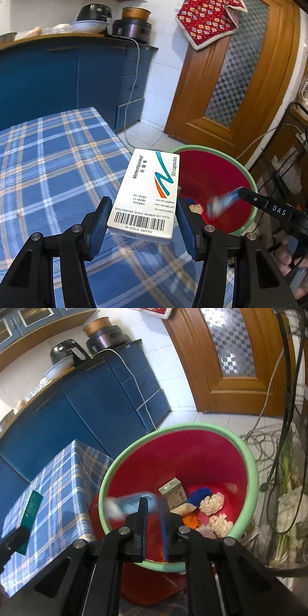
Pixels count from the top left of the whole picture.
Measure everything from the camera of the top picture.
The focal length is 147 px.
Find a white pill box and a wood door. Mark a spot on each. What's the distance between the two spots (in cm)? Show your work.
White pill box: pixel (150, 190), depth ≈ 12.0 cm
Wood door: pixel (231, 83), depth ≈ 85.9 cm
Offset across the image ≈ 90.9 cm
Depth offset = 85.9 - 12.0 = 73.9 cm
Distance = √(offset across the image² + depth offset²) = √(90.9² + 73.9²) = 117.1 cm
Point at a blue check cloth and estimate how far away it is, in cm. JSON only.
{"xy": [29, 177], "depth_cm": 18.2}
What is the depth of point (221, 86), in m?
0.912
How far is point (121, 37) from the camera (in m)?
0.749
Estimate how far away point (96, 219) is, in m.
0.085
